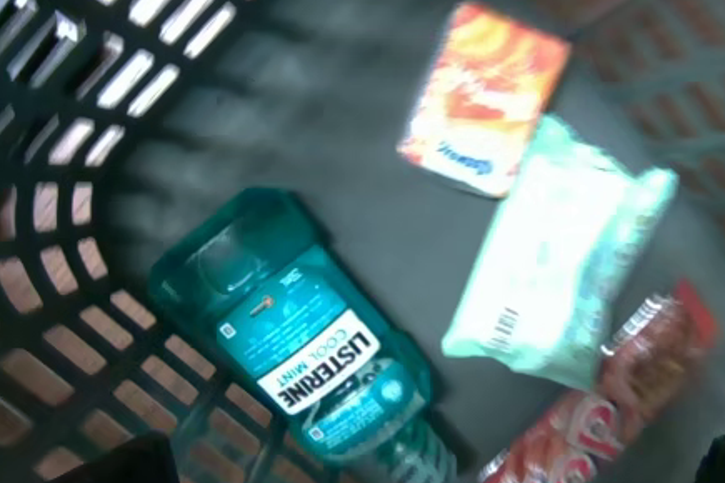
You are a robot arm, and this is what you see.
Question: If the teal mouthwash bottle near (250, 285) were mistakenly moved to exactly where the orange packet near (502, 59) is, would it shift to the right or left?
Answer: right

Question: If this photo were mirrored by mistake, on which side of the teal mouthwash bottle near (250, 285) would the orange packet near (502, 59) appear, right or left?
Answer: left

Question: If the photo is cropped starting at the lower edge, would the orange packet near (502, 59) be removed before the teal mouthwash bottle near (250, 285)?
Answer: no

